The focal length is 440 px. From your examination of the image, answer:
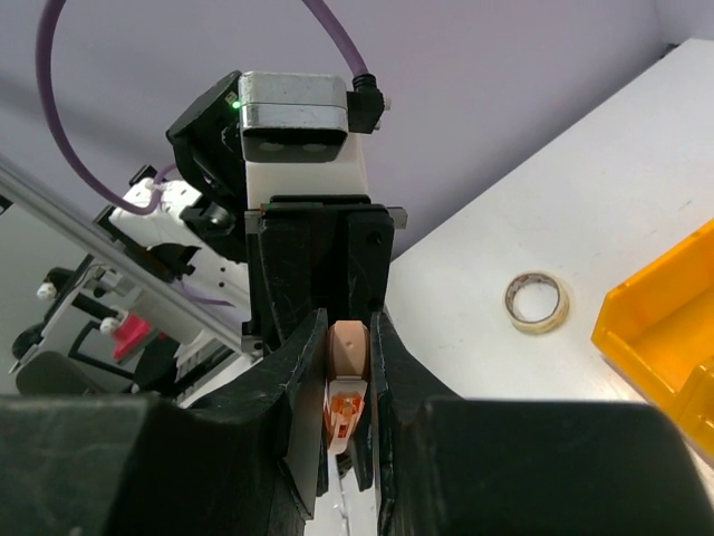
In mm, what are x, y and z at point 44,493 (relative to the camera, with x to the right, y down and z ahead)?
(-22, 16, 30)

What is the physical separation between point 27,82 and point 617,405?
824 millimetres

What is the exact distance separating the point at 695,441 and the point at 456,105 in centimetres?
61.6

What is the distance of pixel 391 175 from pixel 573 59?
390 millimetres

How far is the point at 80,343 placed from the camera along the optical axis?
1.807 meters

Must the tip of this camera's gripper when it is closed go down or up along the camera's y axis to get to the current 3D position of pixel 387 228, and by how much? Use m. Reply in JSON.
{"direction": "up", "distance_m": 0.036}

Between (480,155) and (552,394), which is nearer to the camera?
(552,394)

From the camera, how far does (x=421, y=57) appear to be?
0.735 m

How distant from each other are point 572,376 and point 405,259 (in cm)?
40.8

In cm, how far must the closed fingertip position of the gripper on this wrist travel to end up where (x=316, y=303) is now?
7.3

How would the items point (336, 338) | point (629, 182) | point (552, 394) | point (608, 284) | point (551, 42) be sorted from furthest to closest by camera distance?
point (551, 42) → point (629, 182) → point (608, 284) → point (552, 394) → point (336, 338)

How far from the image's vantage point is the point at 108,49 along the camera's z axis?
0.629 meters

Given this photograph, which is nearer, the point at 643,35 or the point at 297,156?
the point at 297,156

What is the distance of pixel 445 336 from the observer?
66.7 centimetres

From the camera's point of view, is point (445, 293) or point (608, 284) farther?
point (445, 293)

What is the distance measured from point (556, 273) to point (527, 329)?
98 mm

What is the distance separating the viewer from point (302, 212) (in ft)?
0.658

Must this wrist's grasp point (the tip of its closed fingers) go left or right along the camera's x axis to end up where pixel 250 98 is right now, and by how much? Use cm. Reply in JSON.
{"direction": "left", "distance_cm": 3.8}

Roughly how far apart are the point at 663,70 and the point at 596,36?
0.419 feet

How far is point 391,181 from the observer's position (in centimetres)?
84.1

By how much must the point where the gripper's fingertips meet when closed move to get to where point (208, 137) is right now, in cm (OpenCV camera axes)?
(-8.3, -9.0, 9.6)

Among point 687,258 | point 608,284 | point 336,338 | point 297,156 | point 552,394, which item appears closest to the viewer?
point 336,338

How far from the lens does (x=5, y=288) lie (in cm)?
162.4

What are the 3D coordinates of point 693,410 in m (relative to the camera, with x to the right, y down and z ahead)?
(0.282, 0.126, 0.374)

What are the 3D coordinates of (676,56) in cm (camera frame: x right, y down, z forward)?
(53.1, -35.7, 74.1)

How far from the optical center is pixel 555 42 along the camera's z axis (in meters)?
0.764

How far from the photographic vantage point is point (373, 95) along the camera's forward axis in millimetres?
180
